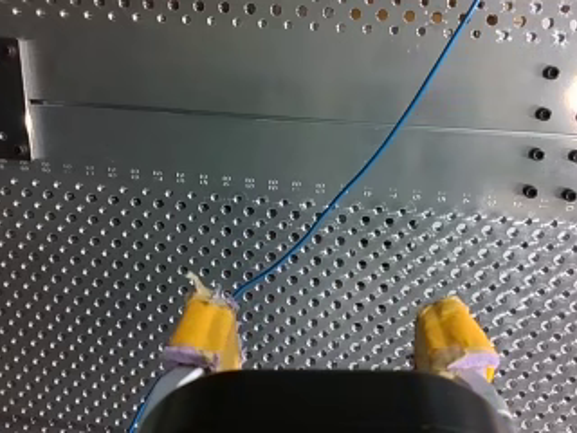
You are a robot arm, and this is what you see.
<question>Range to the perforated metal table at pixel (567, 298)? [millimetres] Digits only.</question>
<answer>442</answer>
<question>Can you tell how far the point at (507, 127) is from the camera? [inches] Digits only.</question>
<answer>16.2</answer>
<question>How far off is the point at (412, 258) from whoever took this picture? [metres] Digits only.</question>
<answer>0.454</answer>
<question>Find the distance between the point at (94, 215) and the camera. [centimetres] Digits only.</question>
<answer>49.2</answer>
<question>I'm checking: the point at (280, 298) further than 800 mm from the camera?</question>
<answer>no</answer>
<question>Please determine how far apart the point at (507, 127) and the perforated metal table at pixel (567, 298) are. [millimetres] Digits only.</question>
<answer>154</answer>
